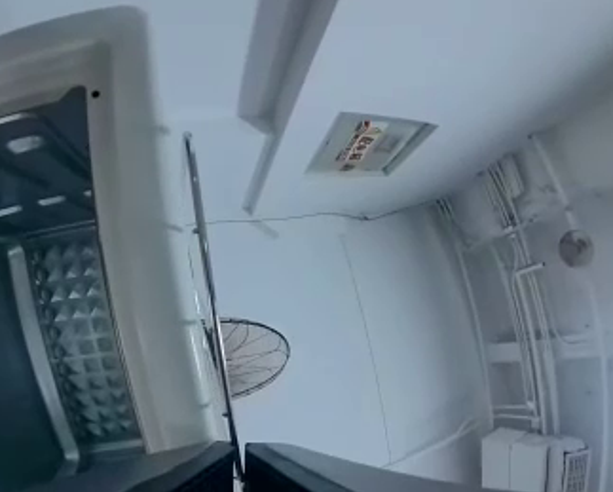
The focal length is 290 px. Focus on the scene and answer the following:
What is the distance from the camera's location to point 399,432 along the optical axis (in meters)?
1.78

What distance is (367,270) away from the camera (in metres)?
2.11

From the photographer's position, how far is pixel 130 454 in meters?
0.27

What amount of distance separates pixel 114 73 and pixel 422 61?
1240 millimetres

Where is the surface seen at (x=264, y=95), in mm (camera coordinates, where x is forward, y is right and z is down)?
(1187, -156, -648)

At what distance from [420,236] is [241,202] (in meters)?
1.52

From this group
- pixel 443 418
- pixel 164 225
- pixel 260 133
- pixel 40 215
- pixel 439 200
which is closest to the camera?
pixel 164 225

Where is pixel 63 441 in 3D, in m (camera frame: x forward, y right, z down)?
(0.220, -0.296, 0.239)

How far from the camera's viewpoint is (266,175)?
1476 mm

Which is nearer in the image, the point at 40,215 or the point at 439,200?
the point at 40,215

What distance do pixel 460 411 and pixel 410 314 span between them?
90.9 cm

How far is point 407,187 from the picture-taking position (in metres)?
2.07

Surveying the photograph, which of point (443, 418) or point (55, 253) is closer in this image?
point (55, 253)

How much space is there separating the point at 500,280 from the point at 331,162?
164.9 cm

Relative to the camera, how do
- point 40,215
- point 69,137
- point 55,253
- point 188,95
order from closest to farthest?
point 69,137 → point 40,215 → point 55,253 → point 188,95

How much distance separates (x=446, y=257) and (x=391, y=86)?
5.660 ft

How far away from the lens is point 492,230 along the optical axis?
209.9 centimetres

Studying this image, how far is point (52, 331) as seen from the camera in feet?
0.82

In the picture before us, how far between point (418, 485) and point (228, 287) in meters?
1.68

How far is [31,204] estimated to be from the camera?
170 millimetres

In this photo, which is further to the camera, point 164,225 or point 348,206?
point 348,206

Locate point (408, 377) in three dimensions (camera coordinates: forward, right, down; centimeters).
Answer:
(194.7, 77.6, 91.7)

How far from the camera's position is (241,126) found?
4.030ft
